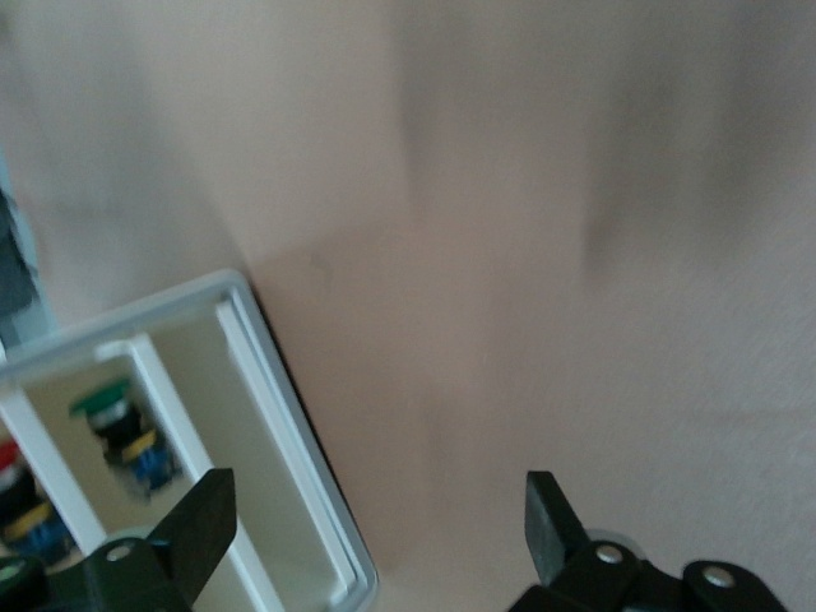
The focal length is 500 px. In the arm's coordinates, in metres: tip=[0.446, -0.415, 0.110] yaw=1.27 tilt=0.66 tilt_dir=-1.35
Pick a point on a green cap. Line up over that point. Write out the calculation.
Green cap: at (102, 400)
Where the gripper would land: (518, 356)
Error right in the image ≈ -0.232 m
Error up in the image ≈ -0.049 m
Image right, in the arm's axes = (cos(yaw), sin(yaw)) = (cos(1.27), sin(1.27)) = (0.296, 0.955)
Image up, in the arm's axes = (-sin(yaw), cos(yaw)) = (-0.955, 0.296)
Move = error right × image right + error up × image up = -0.232 × (0.296, 0.955) + (-0.049) × (-0.955, 0.296) = (-0.022, -0.236) m
New position = tip + move = (0.446, -0.415) + (-0.022, -0.236) = (0.424, -0.651) m
Distance to move = √((-0.022)² + (-0.236)²) = 0.237 m
Lined up before moving (within 0.02 m)? 0.237 ≥ 0.02, so no
